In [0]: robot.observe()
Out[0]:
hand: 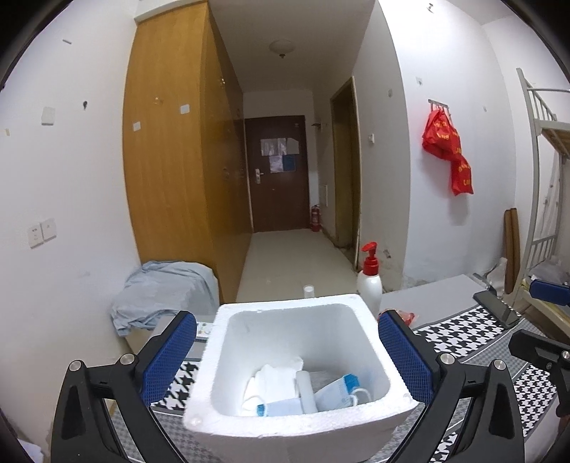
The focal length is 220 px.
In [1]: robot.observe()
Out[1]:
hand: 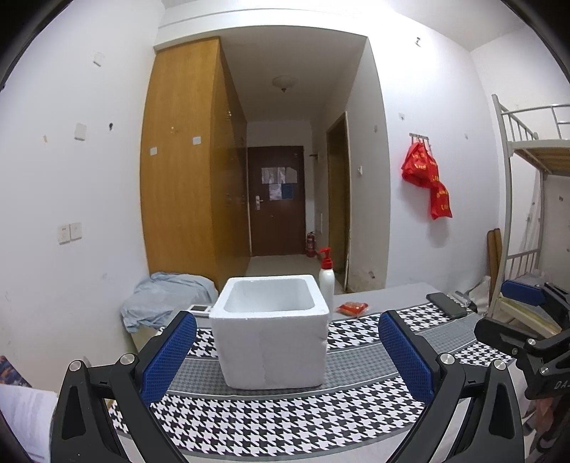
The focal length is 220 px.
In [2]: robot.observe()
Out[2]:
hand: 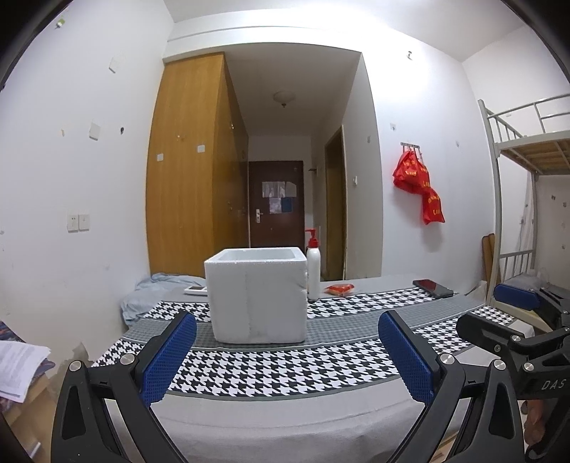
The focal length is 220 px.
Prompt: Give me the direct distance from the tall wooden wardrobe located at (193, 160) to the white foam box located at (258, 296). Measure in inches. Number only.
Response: 58.7

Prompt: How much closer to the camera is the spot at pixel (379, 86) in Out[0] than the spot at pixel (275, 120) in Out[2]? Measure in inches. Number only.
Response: 77.1

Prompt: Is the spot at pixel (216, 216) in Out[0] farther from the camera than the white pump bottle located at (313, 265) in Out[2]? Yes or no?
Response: Yes.

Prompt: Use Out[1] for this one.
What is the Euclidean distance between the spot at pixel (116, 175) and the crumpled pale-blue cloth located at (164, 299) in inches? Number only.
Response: 34.4

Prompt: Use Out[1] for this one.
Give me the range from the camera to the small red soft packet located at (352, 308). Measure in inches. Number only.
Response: 23.0

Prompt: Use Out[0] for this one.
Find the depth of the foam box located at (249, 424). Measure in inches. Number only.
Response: 4.5

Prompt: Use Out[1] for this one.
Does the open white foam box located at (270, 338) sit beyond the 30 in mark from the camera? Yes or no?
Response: No.

